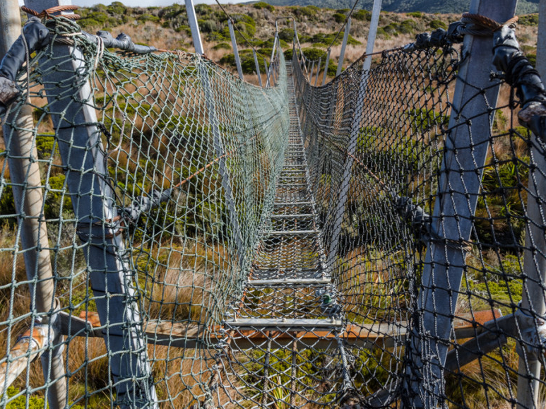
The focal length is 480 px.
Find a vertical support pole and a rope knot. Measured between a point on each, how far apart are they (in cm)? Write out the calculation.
Vertical support pole: at (234, 47), depth ≈ 462.5 cm
Rope knot: at (53, 11), depth ≈ 129.6 cm
Difference across the image ≈ 93.9 cm
Depth difference = 462.5 - 129.6 = 332.9 cm
Distance = sqrt(difference across the image^2 + depth difference^2) = sqrt(93.9^2 + 332.9^2) = 345.9 cm
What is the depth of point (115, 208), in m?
1.413
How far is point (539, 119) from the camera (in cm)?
106.1
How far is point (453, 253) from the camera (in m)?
1.477
